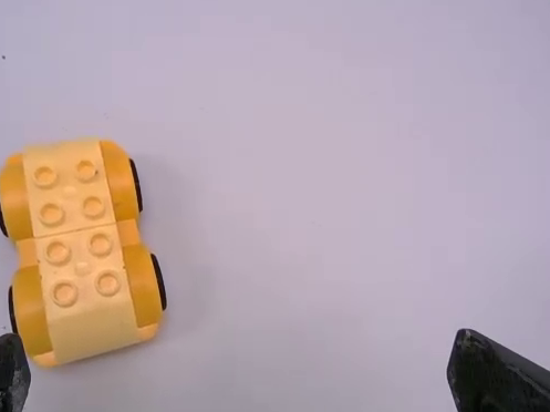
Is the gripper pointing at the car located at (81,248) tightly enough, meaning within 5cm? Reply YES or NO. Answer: NO.
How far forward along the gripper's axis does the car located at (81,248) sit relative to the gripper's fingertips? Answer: Around 0.072m.
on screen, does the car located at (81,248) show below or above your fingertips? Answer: Above.
